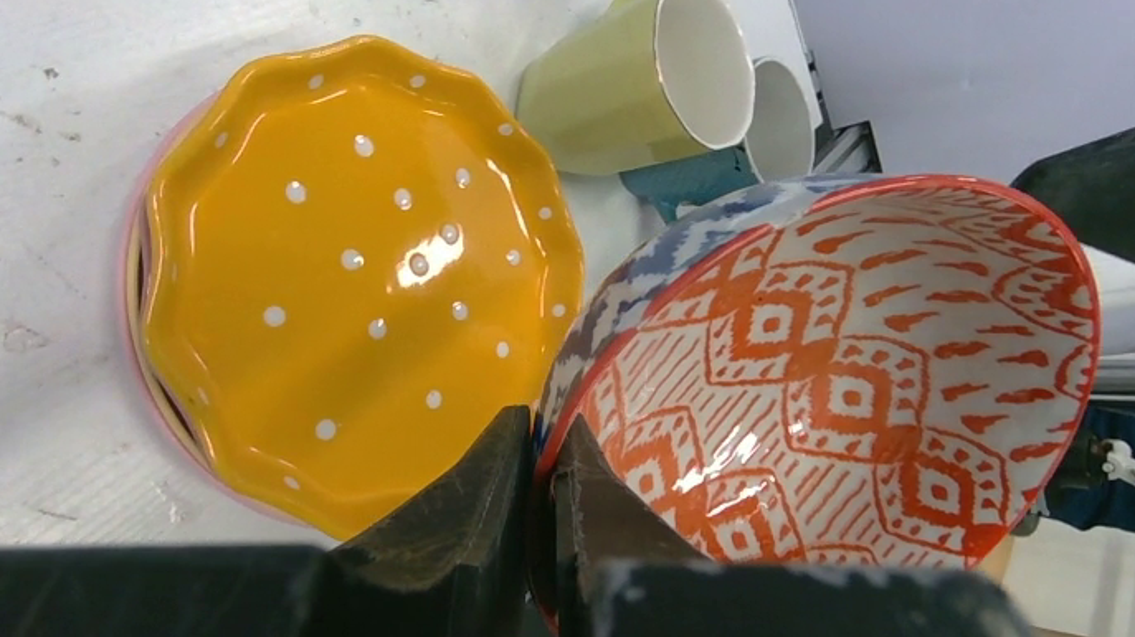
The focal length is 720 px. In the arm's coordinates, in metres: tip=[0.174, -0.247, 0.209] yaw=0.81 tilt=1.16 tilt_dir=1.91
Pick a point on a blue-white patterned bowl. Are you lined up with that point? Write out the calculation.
Blue-white patterned bowl: at (851, 367)
Spot straight below the gripper: (255, 408)
Error right in the picture ≈ 0.067 m
Error up in the picture ≈ 0.013 m
Picture right, in the arm's axes = (cos(yaw), sin(yaw)) = (cos(0.81), sin(0.81)) = (0.689, 0.724)
Picture up, in the arm's axes = (-sin(yaw), cos(yaw)) = (-0.724, 0.689)
Move = error right · picture right + error up · picture up = 0.067 · (0.689, 0.724) + 0.013 · (-0.724, 0.689) = (0.037, 0.057) m
New position = tip + move = (0.174, -0.247) + (0.037, 0.057) = (0.211, -0.190) m
Distance to move = √(0.037² + 0.057²) = 0.068 m
Lined up (within 0.02 m)? 0.068 ≥ 0.02, so no
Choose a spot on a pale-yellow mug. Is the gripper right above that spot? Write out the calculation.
Pale-yellow mug: at (636, 76)
Spot straight below the gripper: (255, 408)
Error right in the picture ≈ 0.144 m
Error up in the picture ≈ 0.151 m
Picture right, in the arm's axes = (cos(yaw), sin(yaw)) = (cos(0.81), sin(0.81)) = (0.689, 0.724)
Picture up, in the arm's axes = (-sin(yaw), cos(yaw)) = (-0.724, 0.689)
Move = error right · picture right + error up · picture up = 0.144 · (0.689, 0.724) + 0.151 · (-0.724, 0.689) = (-0.010, 0.208) m
New position = tip + move = (0.174, -0.247) + (-0.010, 0.208) = (0.164, -0.039) m
Distance to move = √((-0.010)² + 0.208²) = 0.208 m
Lined up (within 0.02 m)? 0.208 ≥ 0.02, so no
